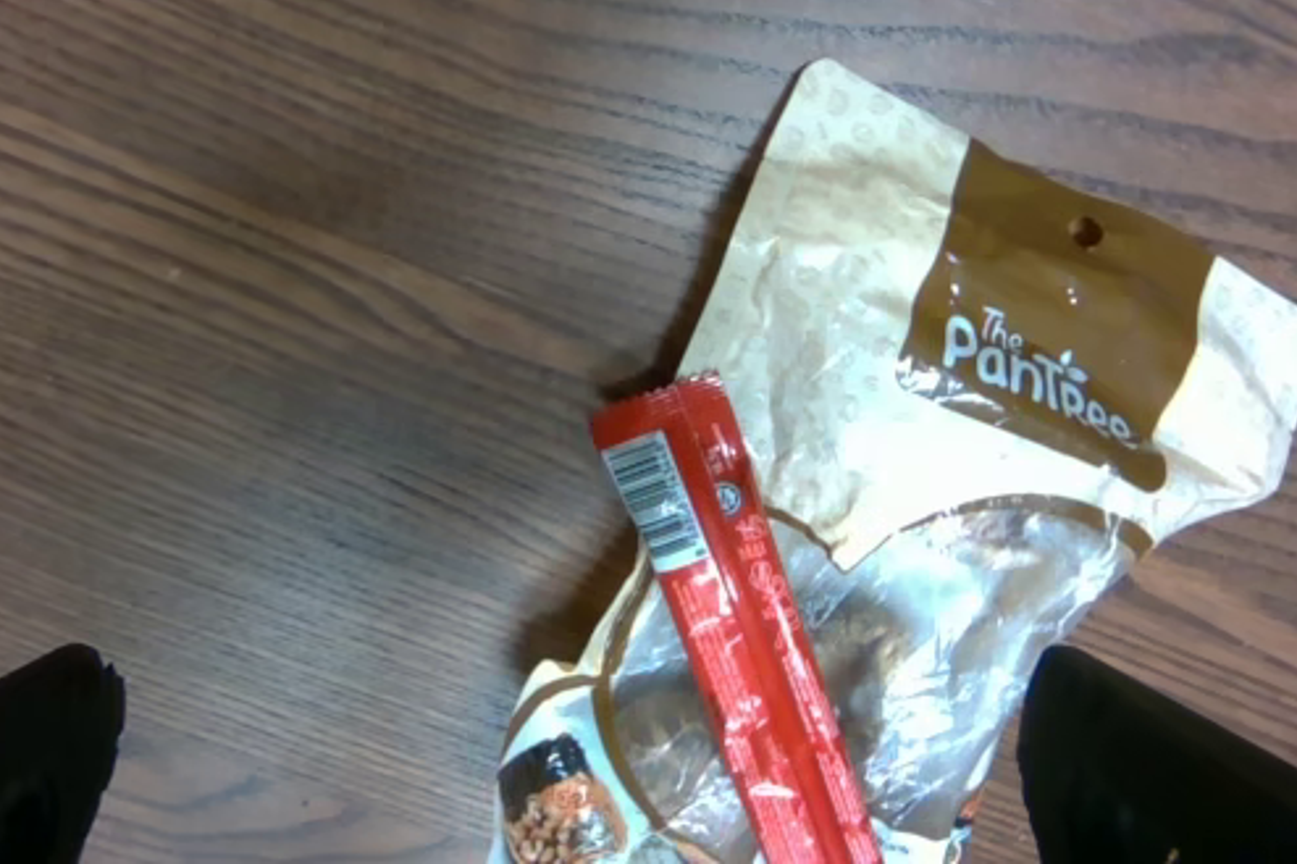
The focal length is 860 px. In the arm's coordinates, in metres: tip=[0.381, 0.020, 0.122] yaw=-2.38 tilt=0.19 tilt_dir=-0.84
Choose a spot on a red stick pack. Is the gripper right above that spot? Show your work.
Red stick pack: at (665, 434)
Where the gripper would land: (549, 396)
Gap right in the picture ≈ 0.027 m
Gap up in the picture ≈ -0.004 m
Picture right, in the arm's axes = (cos(yaw), sin(yaw)) = (cos(-2.38), sin(-2.38)) = (-0.724, -0.690)
Picture up, in the arm's axes = (-sin(yaw), cos(yaw)) = (0.690, -0.724)
Move = gap right × picture right + gap up × picture up = 0.027 × (-0.724, -0.690) + (-0.004) × (0.690, -0.724) = (-0.022, -0.016) m
Goal = tip + move = (0.381, 0.020) + (-0.022, -0.016) = (0.359, 0.004) m
Length of the move = √((-0.022)² + (-0.016)²) = 0.027 m
Lined up (within 0.02 m)? 0.027 ≥ 0.02, so no
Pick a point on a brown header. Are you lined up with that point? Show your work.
Brown header: at (1056, 303)
Where the gripper would land: (549, 396)
Gap right in the picture ≈ 0.115 m
Gap up in the picture ≈ 0.028 m
Picture right, in the arm's axes = (cos(yaw), sin(yaw)) = (cos(-2.38), sin(-2.38)) = (-0.724, -0.690)
Picture up, in the arm's axes = (-sin(yaw), cos(yaw)) = (0.690, -0.724)
Move = gap right × picture right + gap up × picture up = 0.115 × (-0.724, -0.690) + 0.028 × (0.690, -0.724) = (-0.064, -0.100) m
Goal = tip + move = (0.381, 0.020) + (-0.064, -0.100) = (0.317, -0.080) m
Length of the move = √((-0.064)² + (-0.100)²) = 0.119 m
Lined up (within 0.02 m)? 0.119 ≥ 0.02, so no
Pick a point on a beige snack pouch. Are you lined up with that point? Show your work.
Beige snack pouch: at (1020, 376)
Where the gripper would land: (549, 396)
Gap right in the picture ≈ 0.106 m
Gap up in the picture ≈ 0.012 m
Picture right, in the arm's axes = (cos(yaw), sin(yaw)) = (cos(-2.38), sin(-2.38)) = (-0.724, -0.690)
Picture up, in the arm's axes = (-sin(yaw), cos(yaw)) = (0.690, -0.724)
Move = gap right × picture right + gap up × picture up = 0.106 × (-0.724, -0.690) + 0.012 × (0.690, -0.724) = (-0.068, -0.082) m
Goal = tip + move = (0.381, 0.020) + (-0.068, -0.082) = (0.313, -0.062) m
Length of the move = √((-0.068)² + (-0.082)²) = 0.107 m
Lined up (within 0.02 m)? 0.107 ≥ 0.02, so no
